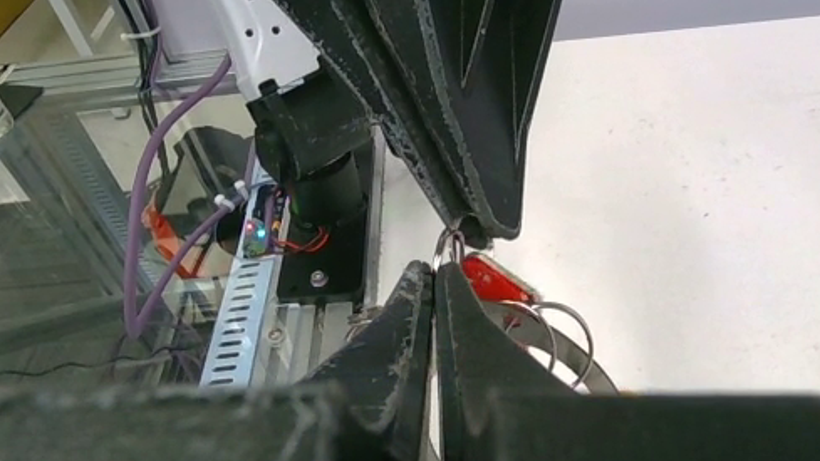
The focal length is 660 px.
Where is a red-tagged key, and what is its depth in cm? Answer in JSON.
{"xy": [497, 285], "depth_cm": 15.4}
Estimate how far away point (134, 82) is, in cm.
77.9
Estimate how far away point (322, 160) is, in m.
0.490
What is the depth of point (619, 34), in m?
0.814
